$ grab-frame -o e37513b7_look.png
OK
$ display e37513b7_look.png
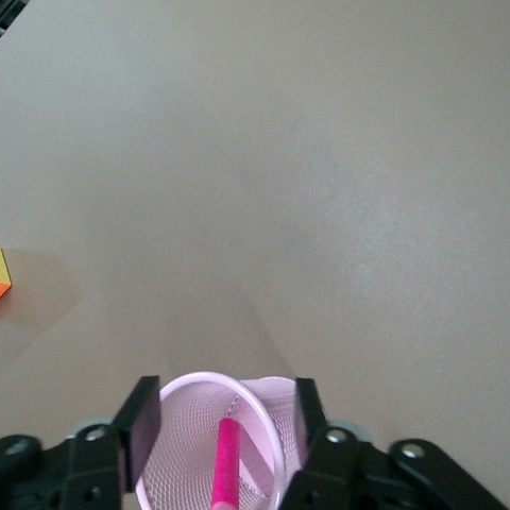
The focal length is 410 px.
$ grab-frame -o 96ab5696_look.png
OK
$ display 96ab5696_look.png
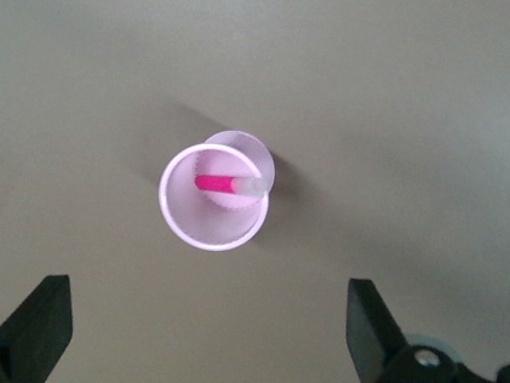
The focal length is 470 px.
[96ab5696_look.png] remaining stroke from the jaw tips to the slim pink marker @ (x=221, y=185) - 244 mm.
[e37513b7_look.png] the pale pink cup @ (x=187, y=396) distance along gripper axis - 75 mm.
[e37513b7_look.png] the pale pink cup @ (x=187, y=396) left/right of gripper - Left.
